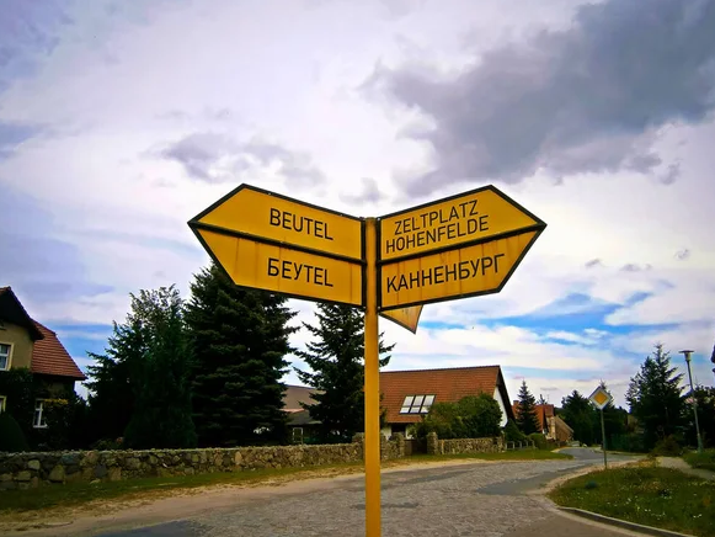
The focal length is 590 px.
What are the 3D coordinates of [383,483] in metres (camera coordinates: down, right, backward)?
(6.75, 0.81, -18.42)

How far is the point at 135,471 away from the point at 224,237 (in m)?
15.9

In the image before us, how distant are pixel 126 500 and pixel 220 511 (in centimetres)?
288

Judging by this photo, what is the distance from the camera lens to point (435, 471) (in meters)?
23.3

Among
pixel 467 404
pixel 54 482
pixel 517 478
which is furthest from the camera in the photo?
pixel 467 404

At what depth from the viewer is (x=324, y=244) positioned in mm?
4026

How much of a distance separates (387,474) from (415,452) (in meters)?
12.7

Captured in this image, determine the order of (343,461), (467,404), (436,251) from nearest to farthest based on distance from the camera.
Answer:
(436,251) < (343,461) < (467,404)

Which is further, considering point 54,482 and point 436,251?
point 54,482

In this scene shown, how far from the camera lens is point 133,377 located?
22941 mm

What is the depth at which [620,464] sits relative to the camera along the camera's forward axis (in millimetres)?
25343

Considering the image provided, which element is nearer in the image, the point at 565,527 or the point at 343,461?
the point at 565,527

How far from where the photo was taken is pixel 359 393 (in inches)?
1231

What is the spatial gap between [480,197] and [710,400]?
153ft

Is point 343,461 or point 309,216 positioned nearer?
point 309,216

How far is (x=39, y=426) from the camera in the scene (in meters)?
28.6

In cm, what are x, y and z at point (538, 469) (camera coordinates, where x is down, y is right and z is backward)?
(853, 767, -2489)

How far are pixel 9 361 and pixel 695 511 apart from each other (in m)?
28.8

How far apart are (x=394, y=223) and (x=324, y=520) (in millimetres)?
8624

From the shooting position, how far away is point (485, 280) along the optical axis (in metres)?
3.71

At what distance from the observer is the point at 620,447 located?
5730 cm

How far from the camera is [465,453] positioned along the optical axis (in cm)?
3634

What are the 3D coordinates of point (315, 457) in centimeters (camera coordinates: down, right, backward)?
(792, -175, -2454)
